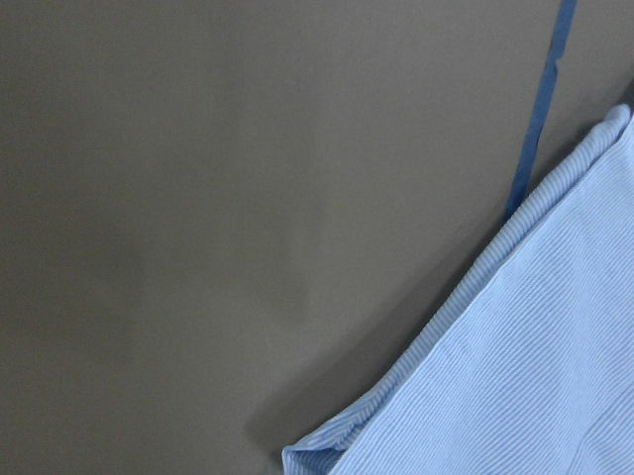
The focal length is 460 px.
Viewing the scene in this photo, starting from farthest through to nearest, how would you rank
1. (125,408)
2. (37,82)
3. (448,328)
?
(448,328)
(125,408)
(37,82)

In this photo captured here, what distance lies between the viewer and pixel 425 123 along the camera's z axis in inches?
8.66

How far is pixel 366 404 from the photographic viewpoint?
0.210 metres

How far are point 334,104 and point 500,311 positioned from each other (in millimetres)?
129

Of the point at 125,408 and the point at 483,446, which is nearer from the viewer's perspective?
the point at 125,408

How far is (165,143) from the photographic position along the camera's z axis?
19.0cm

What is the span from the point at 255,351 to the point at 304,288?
0.037 metres

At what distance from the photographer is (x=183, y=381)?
203 mm

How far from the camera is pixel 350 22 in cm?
20.4

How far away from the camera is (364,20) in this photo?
0.206 meters

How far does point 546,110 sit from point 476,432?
0.551ft

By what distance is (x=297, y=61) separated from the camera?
0.655 ft

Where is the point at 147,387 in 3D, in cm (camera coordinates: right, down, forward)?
(-7.4, 6.4, 19.9)

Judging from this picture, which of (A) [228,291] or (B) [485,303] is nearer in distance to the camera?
(A) [228,291]

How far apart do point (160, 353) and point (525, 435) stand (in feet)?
0.609

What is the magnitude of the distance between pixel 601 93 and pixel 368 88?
0.135 m

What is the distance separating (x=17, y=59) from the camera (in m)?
0.172

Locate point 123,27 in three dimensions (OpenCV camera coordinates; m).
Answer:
(-0.076, -0.084, 0.181)

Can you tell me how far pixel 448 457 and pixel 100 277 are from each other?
0.182m

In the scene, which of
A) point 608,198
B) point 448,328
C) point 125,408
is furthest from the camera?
point 608,198

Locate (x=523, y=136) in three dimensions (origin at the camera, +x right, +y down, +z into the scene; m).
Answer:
(0.105, -0.053, 0.236)

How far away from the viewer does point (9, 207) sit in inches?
6.94

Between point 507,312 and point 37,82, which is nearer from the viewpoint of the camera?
point 37,82
